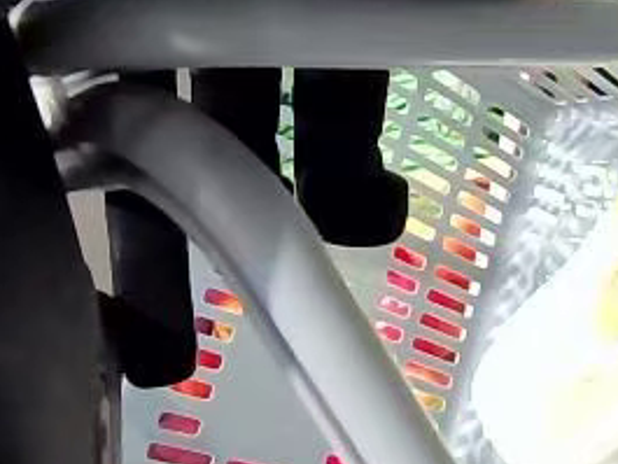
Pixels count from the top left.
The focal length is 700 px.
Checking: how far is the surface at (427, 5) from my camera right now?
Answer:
70 mm
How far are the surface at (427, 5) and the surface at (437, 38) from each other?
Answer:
5 mm
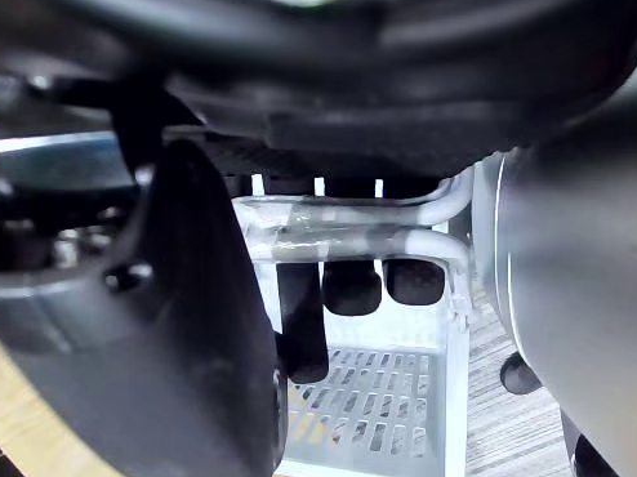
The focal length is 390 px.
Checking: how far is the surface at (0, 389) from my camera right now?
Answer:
334 mm
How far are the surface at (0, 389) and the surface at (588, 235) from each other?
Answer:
417 mm
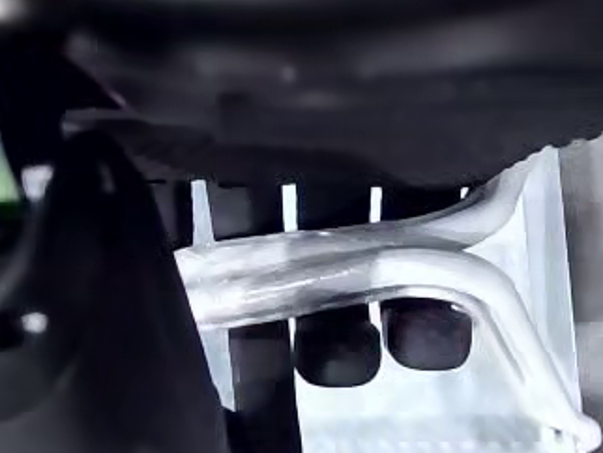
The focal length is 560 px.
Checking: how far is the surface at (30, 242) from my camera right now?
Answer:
54 mm
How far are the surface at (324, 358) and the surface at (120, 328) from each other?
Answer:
56 mm
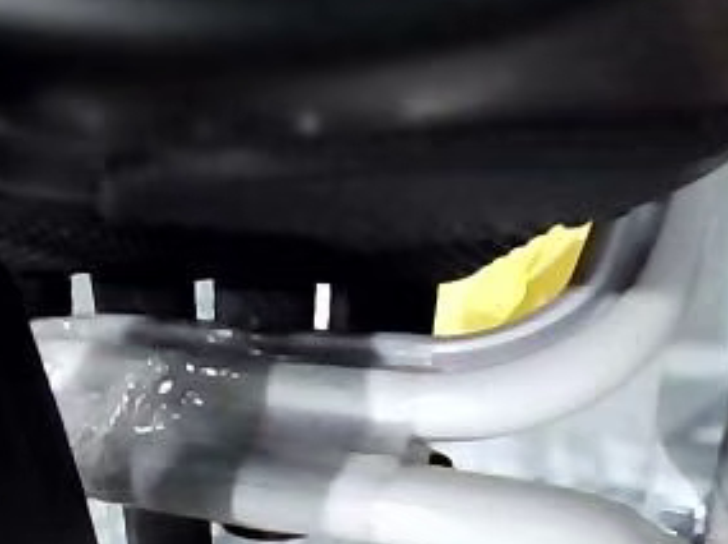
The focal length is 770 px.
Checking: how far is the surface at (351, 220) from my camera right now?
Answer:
67 mm
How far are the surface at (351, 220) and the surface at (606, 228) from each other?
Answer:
36 mm
